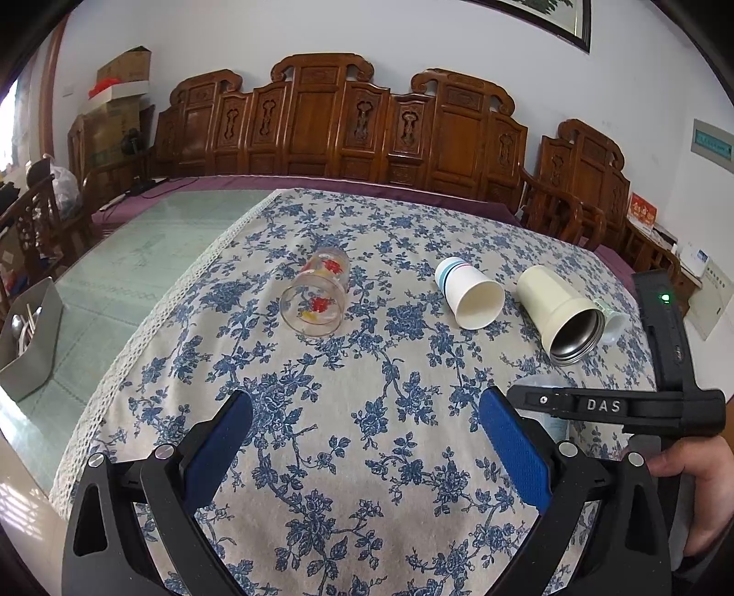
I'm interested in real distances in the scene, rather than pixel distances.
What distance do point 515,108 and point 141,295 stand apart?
1649mm

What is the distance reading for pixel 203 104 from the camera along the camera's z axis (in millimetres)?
1076

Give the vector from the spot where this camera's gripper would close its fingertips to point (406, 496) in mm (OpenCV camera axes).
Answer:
(31, 107, 51)

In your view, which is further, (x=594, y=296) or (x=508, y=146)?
(x=508, y=146)

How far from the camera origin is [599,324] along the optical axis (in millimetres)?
271

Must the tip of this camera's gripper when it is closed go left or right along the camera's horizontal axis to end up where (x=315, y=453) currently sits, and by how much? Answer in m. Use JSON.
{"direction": "left", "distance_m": 0.040}

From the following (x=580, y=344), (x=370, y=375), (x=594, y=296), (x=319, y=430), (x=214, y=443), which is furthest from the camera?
(x=594, y=296)

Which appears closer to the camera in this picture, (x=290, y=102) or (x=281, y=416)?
(x=281, y=416)

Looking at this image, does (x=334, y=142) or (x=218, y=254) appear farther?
(x=334, y=142)

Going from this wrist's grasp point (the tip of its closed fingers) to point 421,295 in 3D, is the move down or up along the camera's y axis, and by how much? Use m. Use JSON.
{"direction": "up", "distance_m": 0.057}

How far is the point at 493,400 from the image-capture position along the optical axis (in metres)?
0.102

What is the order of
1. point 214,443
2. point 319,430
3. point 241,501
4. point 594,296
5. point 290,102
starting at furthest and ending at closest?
point 290,102, point 594,296, point 319,430, point 241,501, point 214,443

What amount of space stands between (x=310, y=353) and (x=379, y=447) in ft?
0.392

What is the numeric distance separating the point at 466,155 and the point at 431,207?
0.743 m

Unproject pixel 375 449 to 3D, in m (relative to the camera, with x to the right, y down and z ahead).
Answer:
(0.007, 0.113, 0.213)

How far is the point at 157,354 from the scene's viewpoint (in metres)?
0.249

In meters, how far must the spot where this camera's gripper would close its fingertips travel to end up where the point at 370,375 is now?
0.143

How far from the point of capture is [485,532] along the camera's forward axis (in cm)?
15.6

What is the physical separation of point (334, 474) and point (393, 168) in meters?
1.310

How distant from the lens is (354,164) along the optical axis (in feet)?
4.001

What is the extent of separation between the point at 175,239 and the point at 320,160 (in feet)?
3.224

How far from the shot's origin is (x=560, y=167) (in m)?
1.095

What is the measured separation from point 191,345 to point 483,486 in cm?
31.7

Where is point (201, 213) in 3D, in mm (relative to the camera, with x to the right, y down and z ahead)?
(-386, -228, 551)

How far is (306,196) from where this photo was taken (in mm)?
644

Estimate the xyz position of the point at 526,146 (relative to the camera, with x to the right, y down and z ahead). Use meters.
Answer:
(0.840, -0.866, 1.118)

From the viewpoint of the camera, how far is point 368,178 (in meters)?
1.244
